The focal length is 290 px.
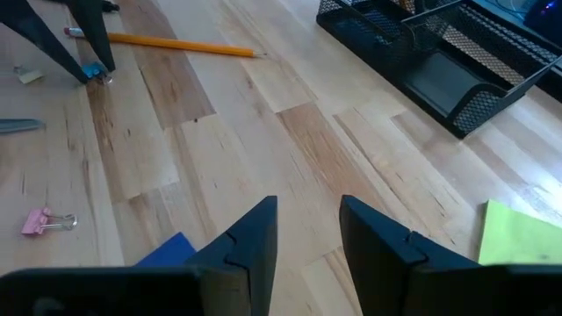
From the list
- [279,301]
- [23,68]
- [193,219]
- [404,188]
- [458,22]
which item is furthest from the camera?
[458,22]

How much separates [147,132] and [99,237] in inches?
3.22

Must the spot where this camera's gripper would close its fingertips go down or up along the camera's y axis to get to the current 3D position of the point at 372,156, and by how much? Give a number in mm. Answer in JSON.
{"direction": "up", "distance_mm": 20}

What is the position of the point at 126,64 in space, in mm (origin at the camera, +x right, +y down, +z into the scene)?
(-145, -85, 255)

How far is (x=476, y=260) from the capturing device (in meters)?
0.182

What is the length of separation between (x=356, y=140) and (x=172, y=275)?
211 mm

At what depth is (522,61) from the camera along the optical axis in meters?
0.304

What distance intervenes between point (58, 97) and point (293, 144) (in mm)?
190

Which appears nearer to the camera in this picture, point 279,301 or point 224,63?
point 279,301

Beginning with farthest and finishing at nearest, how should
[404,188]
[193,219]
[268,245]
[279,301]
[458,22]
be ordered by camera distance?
[458,22] > [404,188] > [193,219] > [279,301] > [268,245]

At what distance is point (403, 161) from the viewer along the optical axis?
0.735 feet

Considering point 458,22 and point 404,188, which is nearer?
point 404,188

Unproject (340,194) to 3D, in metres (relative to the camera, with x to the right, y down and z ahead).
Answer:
(0.037, 0.025, 0.201)

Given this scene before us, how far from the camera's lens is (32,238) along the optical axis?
16.3 centimetres

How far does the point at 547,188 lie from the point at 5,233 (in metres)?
0.372

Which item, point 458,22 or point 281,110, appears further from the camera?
point 458,22

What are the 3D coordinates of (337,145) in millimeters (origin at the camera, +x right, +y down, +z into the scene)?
(40, -11, 226)

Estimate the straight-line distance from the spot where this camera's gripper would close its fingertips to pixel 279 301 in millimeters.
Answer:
78

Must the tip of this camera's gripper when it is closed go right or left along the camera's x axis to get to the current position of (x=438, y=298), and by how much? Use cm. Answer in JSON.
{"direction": "right", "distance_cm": 1.6}

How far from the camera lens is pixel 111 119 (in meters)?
0.217

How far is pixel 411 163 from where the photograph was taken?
0.223 m

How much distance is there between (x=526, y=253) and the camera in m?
0.184

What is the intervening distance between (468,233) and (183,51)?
28.3cm

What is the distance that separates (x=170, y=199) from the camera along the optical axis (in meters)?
0.185

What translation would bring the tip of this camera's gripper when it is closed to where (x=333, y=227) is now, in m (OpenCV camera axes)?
(0.019, 0.026, 0.076)

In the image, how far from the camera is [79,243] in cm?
16.4

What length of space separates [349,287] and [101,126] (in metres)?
0.207
